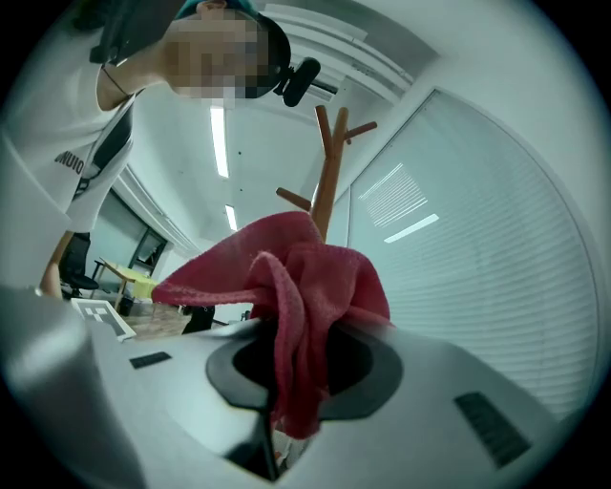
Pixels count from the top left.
In this picture, how far from the camera is the spot at pixel (328, 265)? Answer: I'd say 92mm.
Based on this photo, what's the distance between the spot at pixel (246, 246) and the spot at pixel (189, 285)? Answer: It's about 47mm.
So how far away from us is the spot at pixel (306, 240) in this picture? Answer: Around 101mm.
Measure the straight-line distance from the spot at pixel (288, 350) to the spot at pixel (299, 344). Answer: Best guess: 9mm.
In this picture, how far from the camera is the spot at pixel (246, 246)? Answer: Roughly 95mm.
distance from the spot at pixel (288, 370) to the spot at pixel (306, 240)? Answer: About 84mm apart.
how about the spot at pixel (299, 344), is it farther than 200mm from the camera Answer: no
